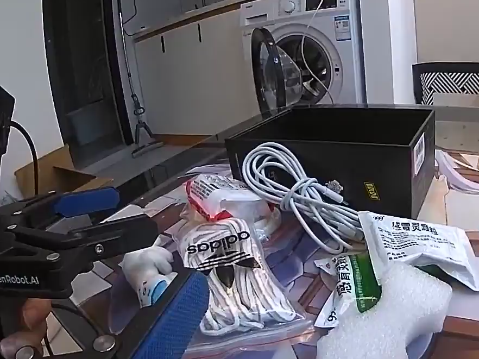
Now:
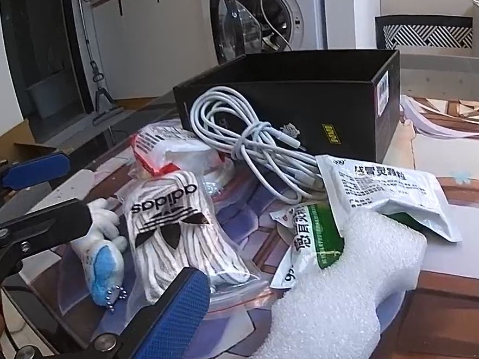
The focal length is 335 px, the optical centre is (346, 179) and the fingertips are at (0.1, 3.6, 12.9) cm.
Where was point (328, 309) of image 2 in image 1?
[365, 346]
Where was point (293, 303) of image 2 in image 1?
[336, 340]
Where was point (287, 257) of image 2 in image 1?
[329, 301]
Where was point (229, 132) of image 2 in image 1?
[279, 186]
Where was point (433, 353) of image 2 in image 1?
out of view
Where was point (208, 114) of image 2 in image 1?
[259, 167]
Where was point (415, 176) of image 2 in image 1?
[446, 231]
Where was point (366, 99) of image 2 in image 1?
[404, 160]
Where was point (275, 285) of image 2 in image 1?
[319, 325]
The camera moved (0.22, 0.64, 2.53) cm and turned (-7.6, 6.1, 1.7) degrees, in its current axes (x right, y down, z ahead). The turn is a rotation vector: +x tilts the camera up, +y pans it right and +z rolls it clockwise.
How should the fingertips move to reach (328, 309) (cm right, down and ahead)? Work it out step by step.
Match in image 1: (365, 346)
Lens distortion: too large to triangulate
Depth by eye ≈ 11.9 cm
Right of the camera ≈ -0.7 cm
Down from the camera ≈ 4.9 cm
From the fingertips = (right, down, depth) − fingertips = (-0.7, 4.9, 11.9) − (0.1, 3.6, 12.9) = (-0.8, 1.3, -1.0) cm
Between the fingers? yes
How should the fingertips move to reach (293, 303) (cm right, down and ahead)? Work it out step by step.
Match in image 1: (336, 340)
Lens distortion: too large to triangulate
Depth by eye ≈ 12.2 cm
Right of the camera ≈ -2.1 cm
Down from the camera ≈ 4.8 cm
From the fingertips = (right, down, depth) − fingertips = (-2.1, 4.8, 12.2) − (0.1, 3.6, 12.9) = (-2.2, 1.2, -0.7) cm
Between the fingers? maybe
